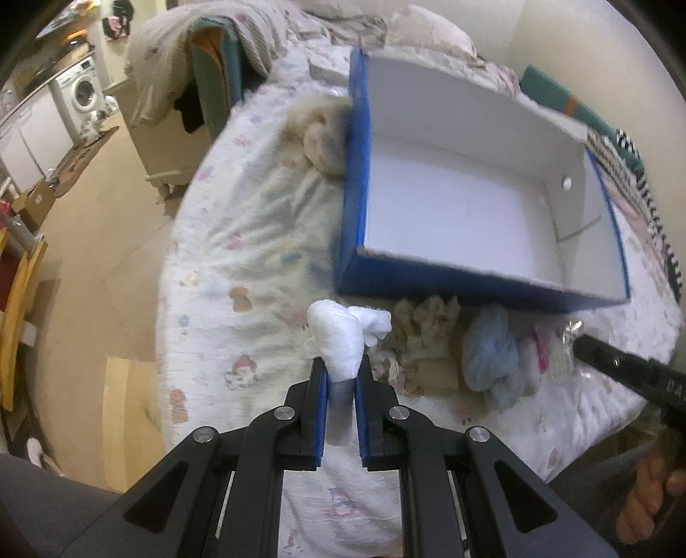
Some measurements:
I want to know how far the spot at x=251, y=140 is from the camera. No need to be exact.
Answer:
~32 centimeters
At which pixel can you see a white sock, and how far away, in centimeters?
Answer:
x=338, y=339, 11 centimeters
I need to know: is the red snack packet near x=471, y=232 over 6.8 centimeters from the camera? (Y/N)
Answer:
no red snack packet in view
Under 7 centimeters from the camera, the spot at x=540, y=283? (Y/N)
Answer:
N
